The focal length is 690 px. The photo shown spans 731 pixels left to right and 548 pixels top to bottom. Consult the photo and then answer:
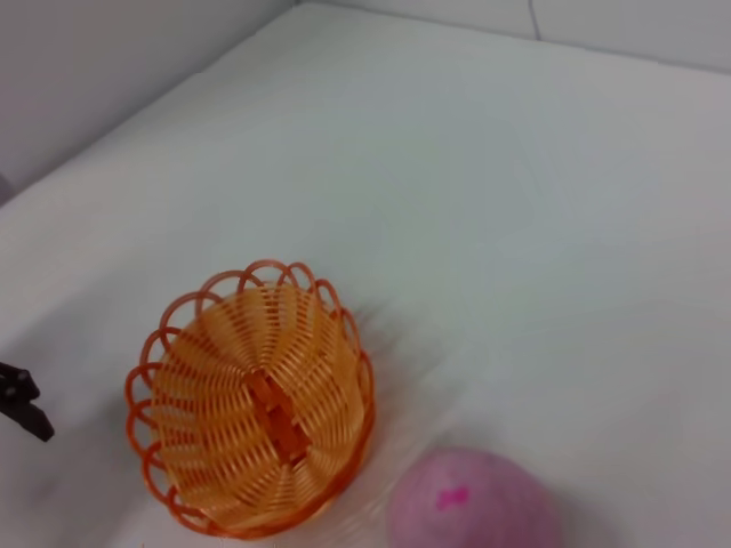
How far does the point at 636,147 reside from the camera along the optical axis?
1.403 feet

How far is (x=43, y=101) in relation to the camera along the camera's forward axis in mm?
752

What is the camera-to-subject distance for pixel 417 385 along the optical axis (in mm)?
359

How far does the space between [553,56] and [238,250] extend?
28.6cm

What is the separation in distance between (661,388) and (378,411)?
0.442ft

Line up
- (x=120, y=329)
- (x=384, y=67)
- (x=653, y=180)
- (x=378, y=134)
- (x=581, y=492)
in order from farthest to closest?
(x=384, y=67)
(x=378, y=134)
(x=120, y=329)
(x=653, y=180)
(x=581, y=492)

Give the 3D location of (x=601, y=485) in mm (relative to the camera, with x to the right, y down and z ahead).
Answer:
(94, 86, 287)

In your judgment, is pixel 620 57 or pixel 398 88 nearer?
pixel 620 57

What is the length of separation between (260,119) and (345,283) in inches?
11.25

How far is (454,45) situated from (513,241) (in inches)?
11.08

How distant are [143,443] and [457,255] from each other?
215mm

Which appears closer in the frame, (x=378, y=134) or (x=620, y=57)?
(x=620, y=57)

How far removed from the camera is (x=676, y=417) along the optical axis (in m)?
0.296

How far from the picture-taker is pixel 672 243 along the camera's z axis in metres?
0.363

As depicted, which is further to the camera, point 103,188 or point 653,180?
point 103,188

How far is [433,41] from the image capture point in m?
0.640

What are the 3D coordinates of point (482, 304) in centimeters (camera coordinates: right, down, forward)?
(6.1, 1.6, 38.3)

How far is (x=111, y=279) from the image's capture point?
21.67 inches

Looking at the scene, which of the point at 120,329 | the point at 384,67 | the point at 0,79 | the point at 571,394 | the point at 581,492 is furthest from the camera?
the point at 0,79

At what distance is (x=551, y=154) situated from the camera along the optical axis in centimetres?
45.4

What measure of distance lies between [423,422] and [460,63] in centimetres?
35.9

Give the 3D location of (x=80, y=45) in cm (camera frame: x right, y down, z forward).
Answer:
(-31.3, -24.7, 74.9)

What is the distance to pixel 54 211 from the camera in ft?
2.253
